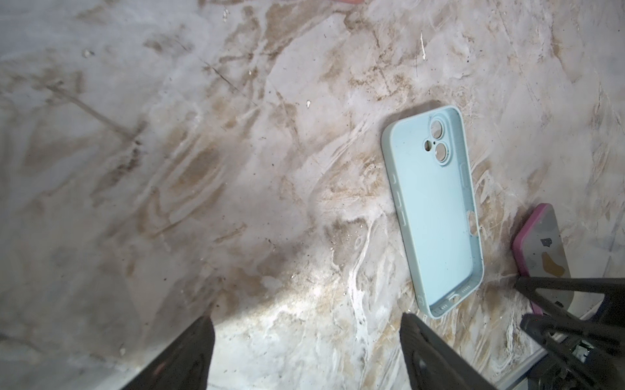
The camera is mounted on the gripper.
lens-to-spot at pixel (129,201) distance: 10.3 centimeters
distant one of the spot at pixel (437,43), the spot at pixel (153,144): the spot at pixel (437,43)
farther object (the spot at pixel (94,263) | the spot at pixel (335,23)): the spot at pixel (335,23)
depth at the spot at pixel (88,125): 9.6 centimeters
